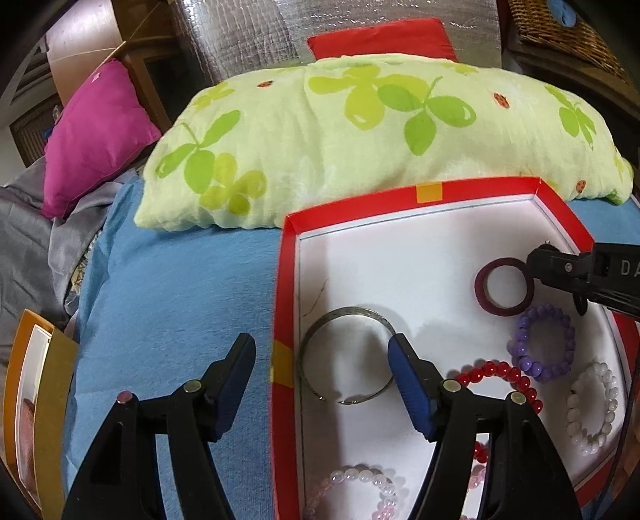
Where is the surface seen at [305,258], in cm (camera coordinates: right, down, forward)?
(-1.2, -1.3, 20.3)

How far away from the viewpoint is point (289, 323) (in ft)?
0.51

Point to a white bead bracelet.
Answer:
(591, 407)

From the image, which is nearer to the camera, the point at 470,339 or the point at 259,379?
the point at 470,339

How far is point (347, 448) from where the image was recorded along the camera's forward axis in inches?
4.38

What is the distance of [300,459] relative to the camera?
11.1 cm

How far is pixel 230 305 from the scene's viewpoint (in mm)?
198

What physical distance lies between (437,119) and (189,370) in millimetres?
296

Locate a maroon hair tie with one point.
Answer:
[504,286]

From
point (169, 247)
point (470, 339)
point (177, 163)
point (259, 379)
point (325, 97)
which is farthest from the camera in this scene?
point (169, 247)

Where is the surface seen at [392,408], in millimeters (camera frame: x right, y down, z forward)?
(41, 75, 120)

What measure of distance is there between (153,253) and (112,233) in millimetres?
133

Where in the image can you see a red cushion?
(380, 40)

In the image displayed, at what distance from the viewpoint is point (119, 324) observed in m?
0.22

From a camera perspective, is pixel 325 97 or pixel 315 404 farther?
pixel 325 97

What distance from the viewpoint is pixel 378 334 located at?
15.0cm

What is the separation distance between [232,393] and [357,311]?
0.335 feet

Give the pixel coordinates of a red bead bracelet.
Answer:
(499, 378)

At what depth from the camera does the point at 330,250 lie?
0.661 feet

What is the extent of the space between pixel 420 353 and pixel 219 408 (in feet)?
0.38

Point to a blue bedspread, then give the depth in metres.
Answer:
(172, 288), 0.232 metres

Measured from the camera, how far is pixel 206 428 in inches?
2.41

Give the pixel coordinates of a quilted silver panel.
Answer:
(248,36)
